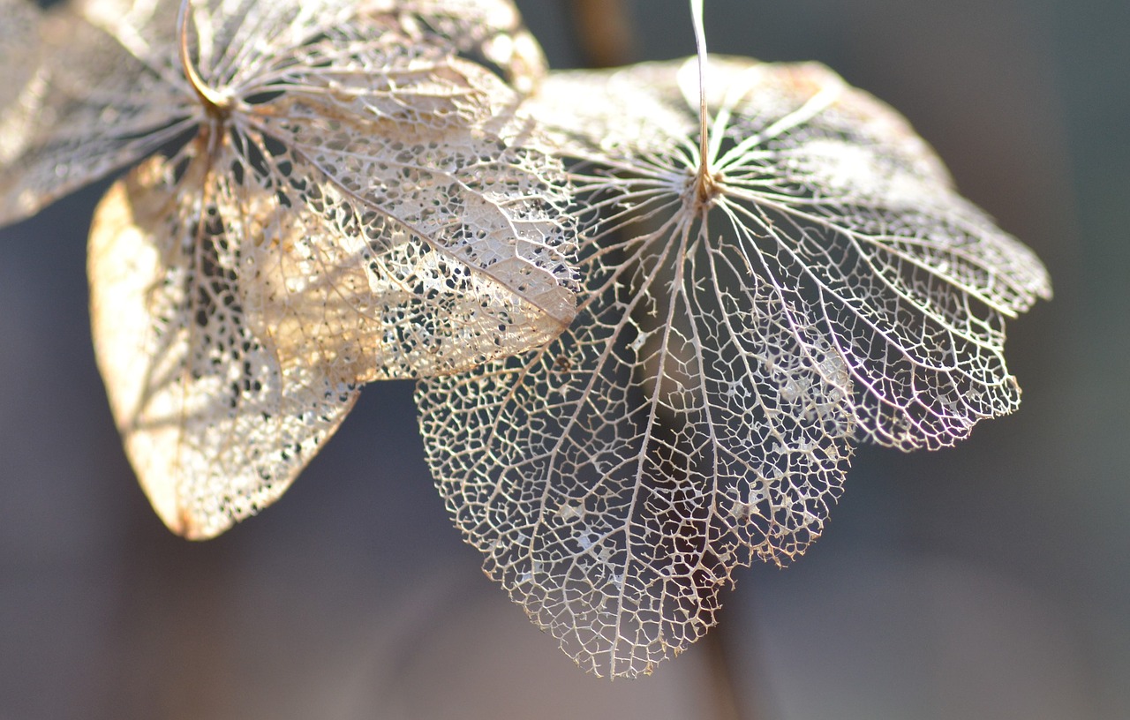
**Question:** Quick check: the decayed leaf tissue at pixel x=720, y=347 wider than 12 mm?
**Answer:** Yes.

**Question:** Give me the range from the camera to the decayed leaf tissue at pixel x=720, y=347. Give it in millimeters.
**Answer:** 48 mm.

